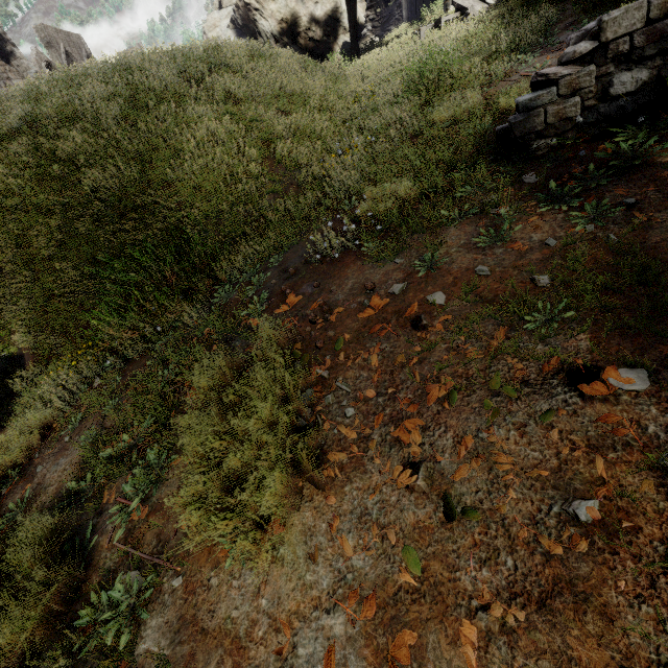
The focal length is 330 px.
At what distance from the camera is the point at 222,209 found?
391cm

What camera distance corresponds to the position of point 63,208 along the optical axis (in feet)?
14.2

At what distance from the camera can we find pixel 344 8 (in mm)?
17781

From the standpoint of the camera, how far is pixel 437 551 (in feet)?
3.91

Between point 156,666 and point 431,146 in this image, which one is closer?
point 156,666

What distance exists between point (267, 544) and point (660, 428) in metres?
1.50

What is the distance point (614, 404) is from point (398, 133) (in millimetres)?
4132

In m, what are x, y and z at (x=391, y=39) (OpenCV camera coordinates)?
(2.22, -11.32, 12.83)

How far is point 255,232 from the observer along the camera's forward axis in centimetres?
390

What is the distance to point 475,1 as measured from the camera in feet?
26.9

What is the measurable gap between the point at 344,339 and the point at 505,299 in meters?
0.94

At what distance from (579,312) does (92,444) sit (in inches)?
129

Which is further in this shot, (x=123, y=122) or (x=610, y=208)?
(x=123, y=122)

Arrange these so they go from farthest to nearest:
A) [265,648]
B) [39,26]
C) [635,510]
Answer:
[39,26] > [265,648] > [635,510]

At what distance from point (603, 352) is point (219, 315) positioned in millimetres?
2868

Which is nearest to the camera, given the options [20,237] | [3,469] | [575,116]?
[575,116]

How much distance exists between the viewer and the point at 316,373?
1958mm

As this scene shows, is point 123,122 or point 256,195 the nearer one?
point 256,195

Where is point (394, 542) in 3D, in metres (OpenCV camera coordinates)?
(0.22, 0.78, 1.24)

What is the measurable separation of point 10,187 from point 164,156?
7.21ft

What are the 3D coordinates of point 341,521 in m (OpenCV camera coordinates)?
(0.03, 0.79, 1.41)

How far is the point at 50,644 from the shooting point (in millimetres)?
1662

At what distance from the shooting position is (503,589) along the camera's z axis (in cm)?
105
